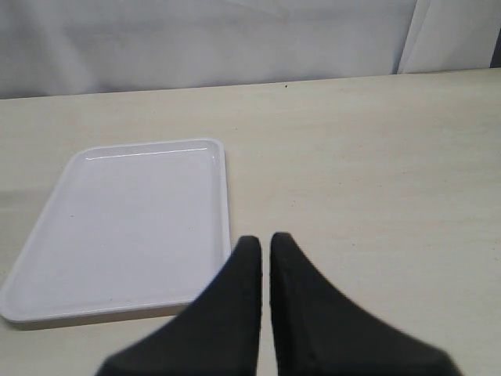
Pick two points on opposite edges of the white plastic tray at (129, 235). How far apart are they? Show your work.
True span ≈ 19.6 cm
Edge pixels: (29, 237), (228, 220)
Span in the image = √((228 - 29)² + (237 - 220)²) = 200 px
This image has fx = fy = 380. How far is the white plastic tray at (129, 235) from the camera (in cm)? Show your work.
Distance = focal length · true span / span in the image = 380 · 19.6 / 200 = 37.2 cm
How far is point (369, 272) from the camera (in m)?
0.339
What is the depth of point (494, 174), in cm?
44.4
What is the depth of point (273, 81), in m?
0.682
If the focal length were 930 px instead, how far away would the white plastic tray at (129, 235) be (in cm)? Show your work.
Distance = focal length · true span / span in the image = 930 · 19.6 / 200 = 91.1 cm
